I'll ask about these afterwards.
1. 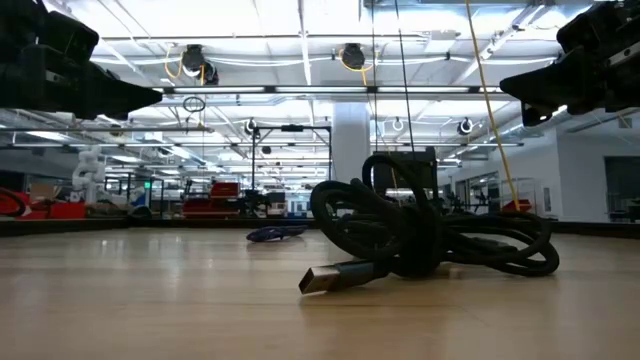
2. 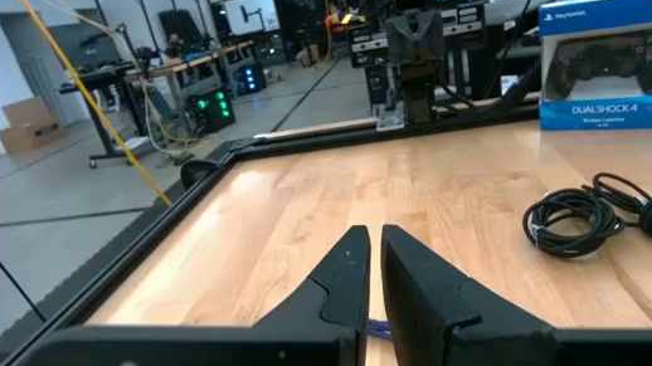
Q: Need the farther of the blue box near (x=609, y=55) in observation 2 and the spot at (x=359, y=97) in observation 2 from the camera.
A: spot at (x=359, y=97) in observation 2
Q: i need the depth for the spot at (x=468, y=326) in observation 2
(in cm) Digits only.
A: 5.7
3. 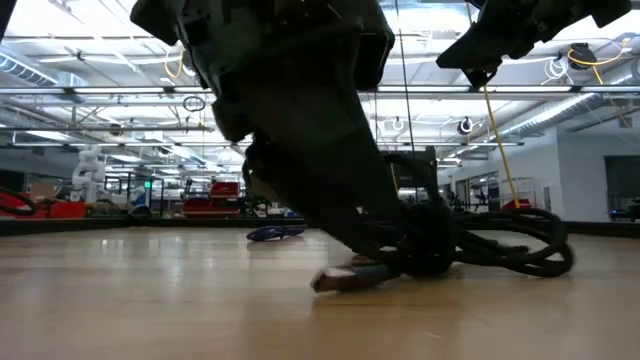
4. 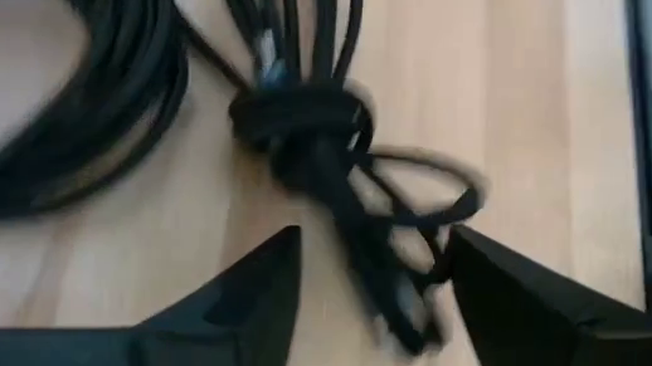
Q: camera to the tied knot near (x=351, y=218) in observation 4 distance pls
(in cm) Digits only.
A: 10.5
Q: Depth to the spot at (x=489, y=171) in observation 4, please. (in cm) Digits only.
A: 15.2
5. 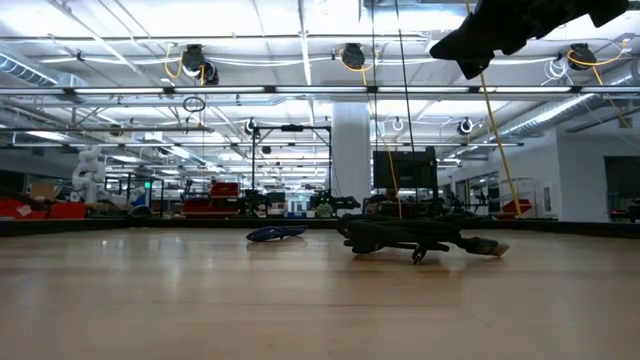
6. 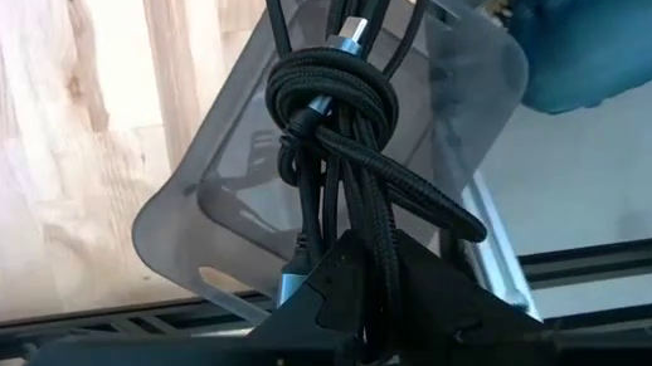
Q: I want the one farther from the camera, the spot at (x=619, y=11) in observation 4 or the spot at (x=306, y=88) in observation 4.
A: spot at (x=619, y=11) in observation 4
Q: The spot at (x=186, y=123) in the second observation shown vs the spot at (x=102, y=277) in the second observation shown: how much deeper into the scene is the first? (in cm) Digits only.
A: 440.4
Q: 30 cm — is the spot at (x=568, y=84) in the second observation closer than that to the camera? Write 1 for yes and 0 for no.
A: 0
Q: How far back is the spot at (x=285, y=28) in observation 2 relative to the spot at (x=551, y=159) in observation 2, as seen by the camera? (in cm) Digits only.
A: 570.3
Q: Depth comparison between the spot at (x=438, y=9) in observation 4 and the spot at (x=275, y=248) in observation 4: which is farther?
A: spot at (x=438, y=9) in observation 4
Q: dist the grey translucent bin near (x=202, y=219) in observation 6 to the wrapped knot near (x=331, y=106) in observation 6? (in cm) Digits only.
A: 22.0
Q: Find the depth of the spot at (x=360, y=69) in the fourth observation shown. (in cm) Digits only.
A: 13.9
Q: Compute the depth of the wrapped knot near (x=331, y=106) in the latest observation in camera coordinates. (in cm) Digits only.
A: 10.6
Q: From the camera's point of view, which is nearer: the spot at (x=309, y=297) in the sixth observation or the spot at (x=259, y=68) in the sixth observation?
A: spot at (x=309, y=297) in the sixth observation
